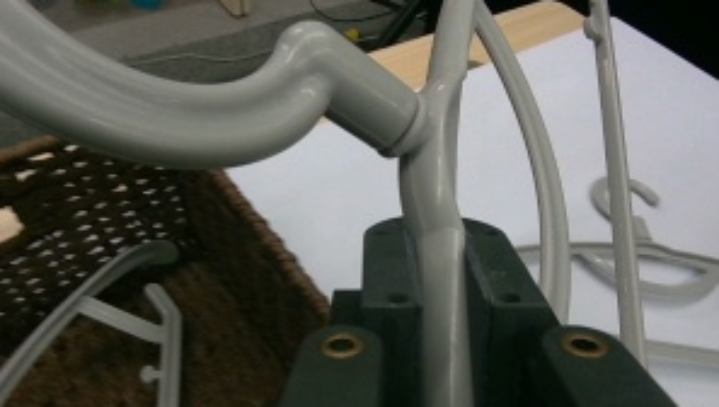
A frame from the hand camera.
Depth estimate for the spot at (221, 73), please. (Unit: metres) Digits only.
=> 1.586
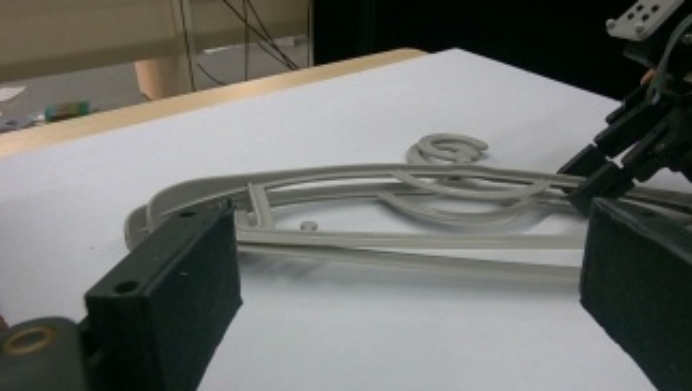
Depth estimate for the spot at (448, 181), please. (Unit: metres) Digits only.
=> 0.354
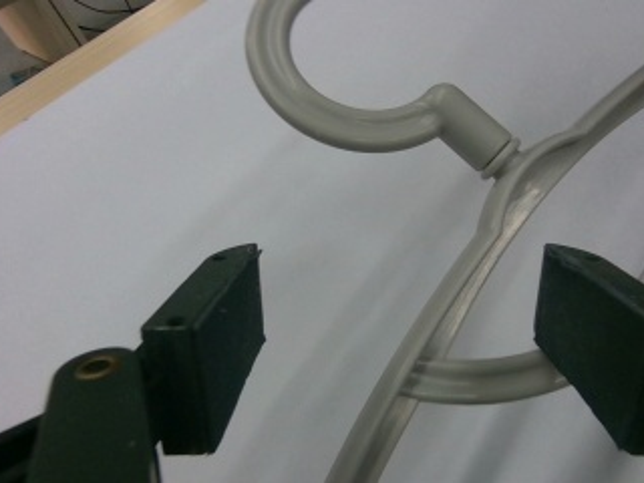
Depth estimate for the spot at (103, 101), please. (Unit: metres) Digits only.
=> 0.337
